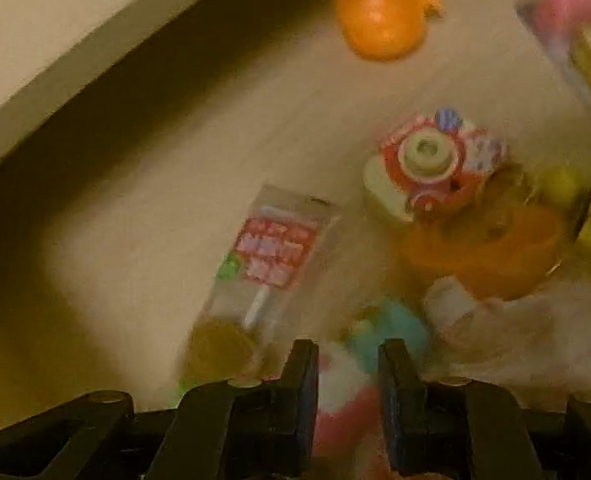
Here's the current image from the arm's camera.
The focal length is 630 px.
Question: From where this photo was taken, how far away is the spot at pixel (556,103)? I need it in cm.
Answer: 25.9 cm

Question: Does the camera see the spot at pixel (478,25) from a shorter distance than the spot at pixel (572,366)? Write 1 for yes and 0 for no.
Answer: 0

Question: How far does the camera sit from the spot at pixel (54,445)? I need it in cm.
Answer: 8.2 cm

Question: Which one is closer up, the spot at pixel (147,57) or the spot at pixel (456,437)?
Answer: The spot at pixel (456,437)

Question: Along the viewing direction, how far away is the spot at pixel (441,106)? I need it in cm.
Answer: 26.6 cm

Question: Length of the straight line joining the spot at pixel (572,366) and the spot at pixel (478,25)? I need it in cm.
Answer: 18.2 cm

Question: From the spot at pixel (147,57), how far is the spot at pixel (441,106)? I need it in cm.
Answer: 14.5 cm

